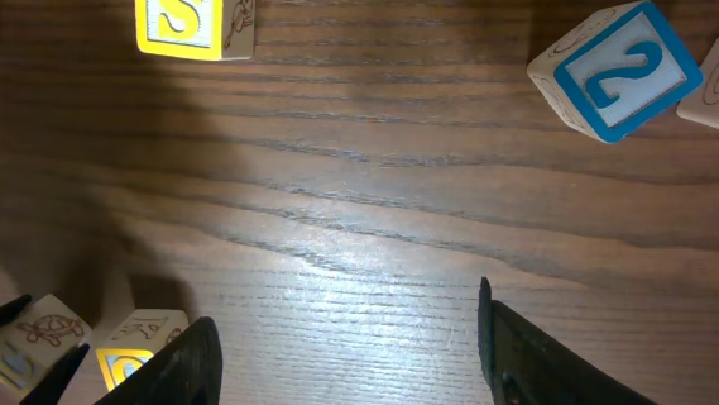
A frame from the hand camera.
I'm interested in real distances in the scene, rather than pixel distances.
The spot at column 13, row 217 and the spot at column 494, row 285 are 23.5 centimetres apart.
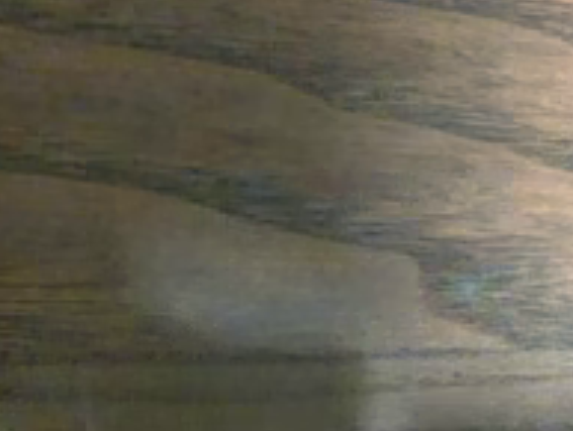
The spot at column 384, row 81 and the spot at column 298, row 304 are 2.7 centimetres apart.
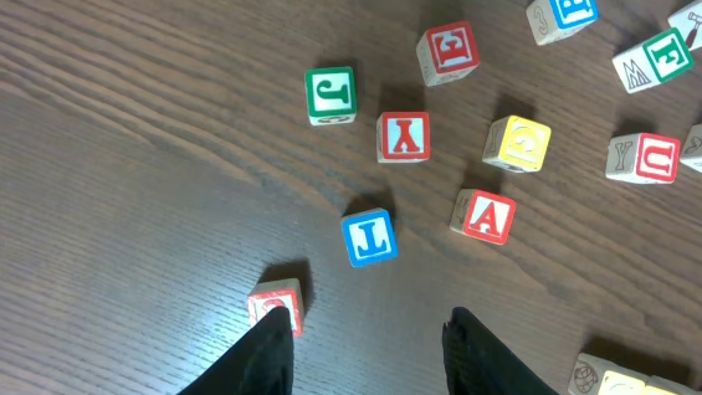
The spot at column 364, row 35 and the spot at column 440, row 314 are 20.5 centimetres apart.
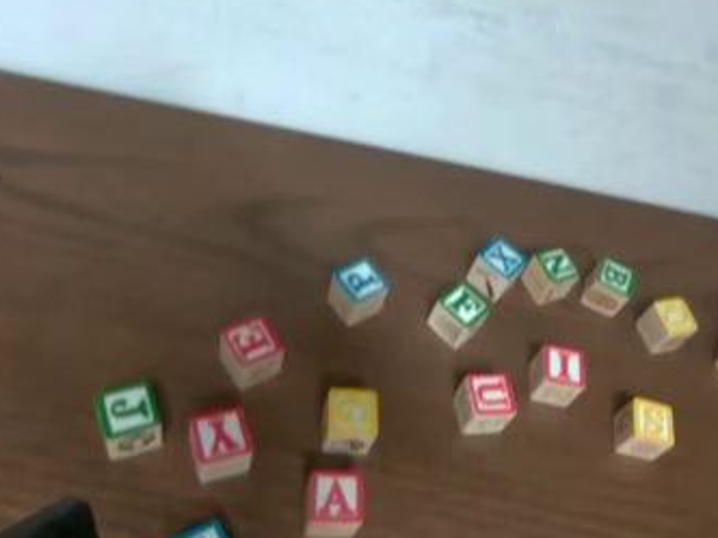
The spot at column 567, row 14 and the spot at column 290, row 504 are 38.5 centimetres apart.
